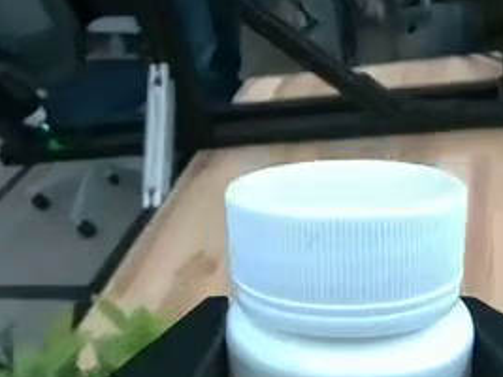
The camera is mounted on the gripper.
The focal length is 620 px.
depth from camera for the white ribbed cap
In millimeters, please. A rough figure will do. About 74 millimeters.
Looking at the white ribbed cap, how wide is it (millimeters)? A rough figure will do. About 31 millimeters.
